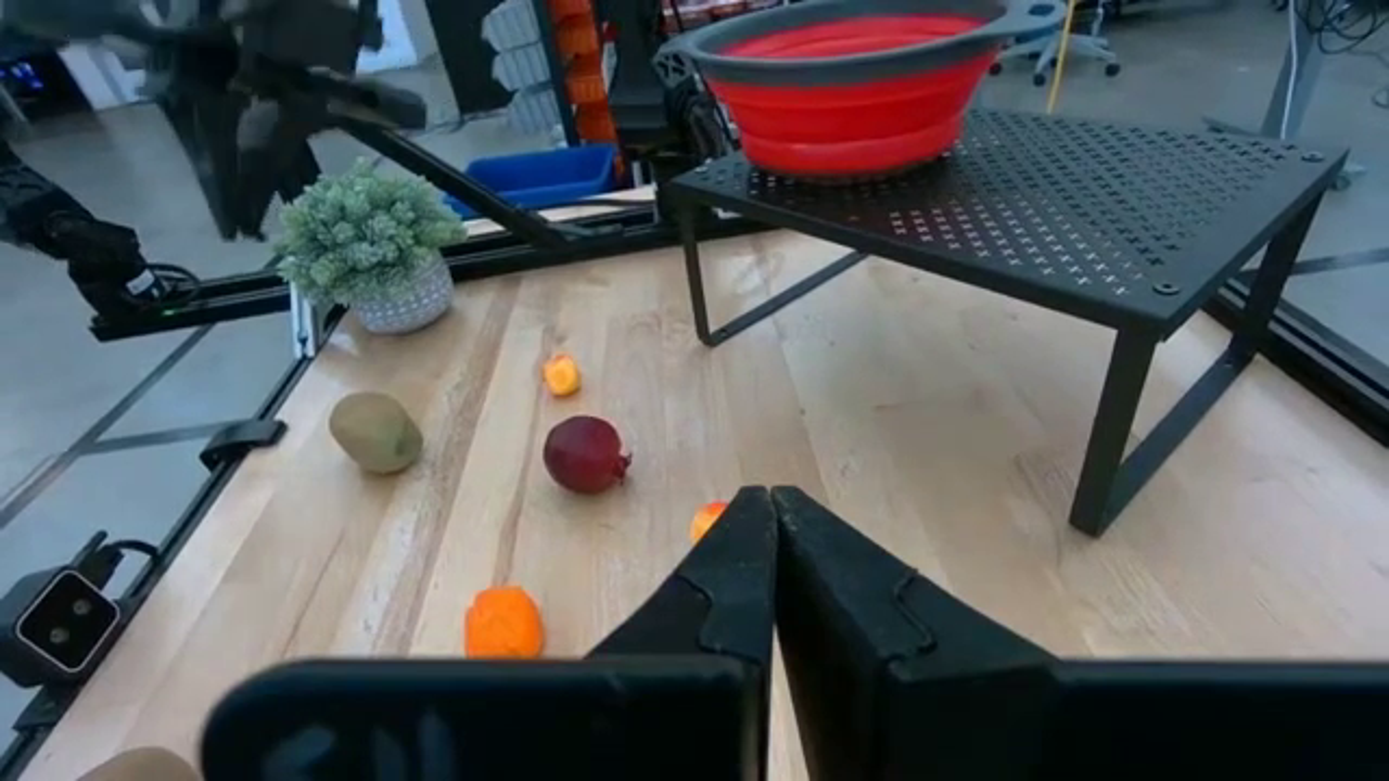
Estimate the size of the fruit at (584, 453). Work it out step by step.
Physical size ~ 5.0 cm
Endpoints: (567, 420), (603, 491)
Size in the image = sqrt((603 - 567)**2 + (491 - 420)**2) = 80 px
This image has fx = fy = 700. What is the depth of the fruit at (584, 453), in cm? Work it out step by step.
Depth = focal length * physical size / size in the image = 700 * 5.0 / 80 = 43.8 cm
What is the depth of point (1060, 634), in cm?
32.2
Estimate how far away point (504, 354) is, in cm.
60.2
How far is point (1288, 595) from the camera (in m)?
0.319
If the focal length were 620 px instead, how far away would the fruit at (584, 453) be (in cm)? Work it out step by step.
Depth = focal length * physical size / size in the image = 620 * 5.0 / 80 = 38.8 cm
